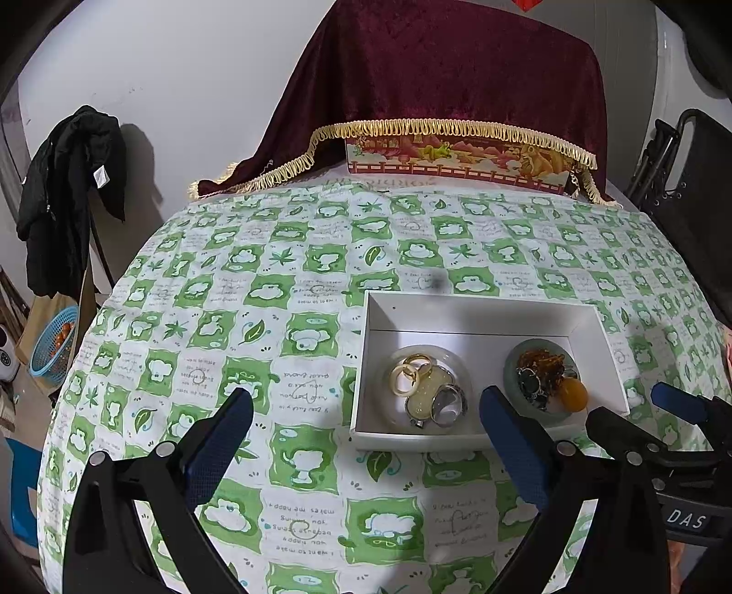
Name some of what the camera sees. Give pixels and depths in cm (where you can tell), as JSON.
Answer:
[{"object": "white wall", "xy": [192, 82]}, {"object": "green-checked tablecloth", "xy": [284, 292], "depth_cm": 24.9}]

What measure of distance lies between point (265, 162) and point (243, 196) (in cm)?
6.6

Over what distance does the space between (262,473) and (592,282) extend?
14.47 inches

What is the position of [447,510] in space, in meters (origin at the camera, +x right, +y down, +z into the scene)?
(0.049, 0.120, 0.134)

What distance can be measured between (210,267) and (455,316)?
25.8 cm

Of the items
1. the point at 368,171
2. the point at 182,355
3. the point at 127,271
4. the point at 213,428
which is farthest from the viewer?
the point at 368,171

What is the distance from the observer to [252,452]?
0.517ft

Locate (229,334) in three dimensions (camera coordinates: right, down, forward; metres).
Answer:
(-0.117, 0.020, 0.219)

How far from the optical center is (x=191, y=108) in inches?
19.08

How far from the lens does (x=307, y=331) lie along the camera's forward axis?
0.219 metres

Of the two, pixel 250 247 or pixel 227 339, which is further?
pixel 250 247

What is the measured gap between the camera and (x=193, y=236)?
32.3 centimetres

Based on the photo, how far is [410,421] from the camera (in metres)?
0.173

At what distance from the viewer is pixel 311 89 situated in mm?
310

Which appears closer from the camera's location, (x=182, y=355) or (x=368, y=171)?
(x=182, y=355)

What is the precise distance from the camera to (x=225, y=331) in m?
0.222

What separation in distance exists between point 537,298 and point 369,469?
0.209 metres

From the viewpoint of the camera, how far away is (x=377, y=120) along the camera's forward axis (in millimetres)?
342
